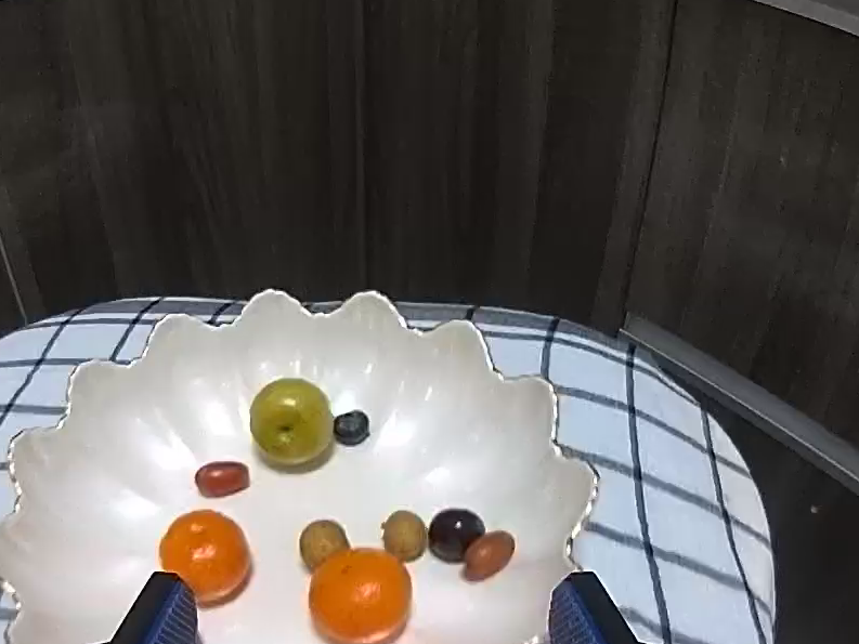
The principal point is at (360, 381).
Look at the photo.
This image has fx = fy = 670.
What would the coordinates of the green apple be in the camera's reference frame (x right, y down, z forward), in centimeters? Answer: (-4.3, 1.2, 36.1)
In the camera's frame, with x right, y down, z forward, what is the (x, y, z) position of the blueberry in centimeters? Answer: (-1.3, 1.6, 39.1)
